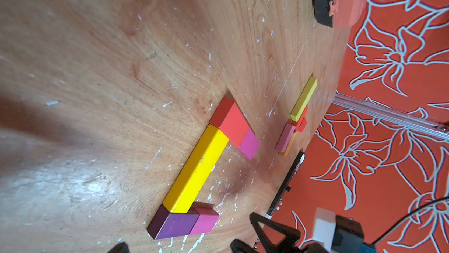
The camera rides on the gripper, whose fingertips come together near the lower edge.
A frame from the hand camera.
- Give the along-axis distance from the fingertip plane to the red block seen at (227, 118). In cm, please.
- 11 cm or so.
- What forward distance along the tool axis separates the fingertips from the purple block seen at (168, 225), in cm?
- 7 cm or so.
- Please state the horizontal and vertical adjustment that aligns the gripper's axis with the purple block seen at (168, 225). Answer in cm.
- The gripper should go 5 cm left and 6 cm down.
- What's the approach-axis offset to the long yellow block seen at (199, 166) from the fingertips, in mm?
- 90 mm forward.
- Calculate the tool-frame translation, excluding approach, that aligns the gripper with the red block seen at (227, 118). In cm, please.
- The sideways and vertical offset from the gripper's axis to the red block seen at (227, 118) is 1 cm right and 3 cm up.
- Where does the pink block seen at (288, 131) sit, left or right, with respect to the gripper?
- right
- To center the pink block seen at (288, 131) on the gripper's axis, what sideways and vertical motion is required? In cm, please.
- Aligning the claw with the pink block seen at (288, 131) in the end effector's frame takes 16 cm right and 6 cm down.
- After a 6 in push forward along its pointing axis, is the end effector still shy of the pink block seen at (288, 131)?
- yes
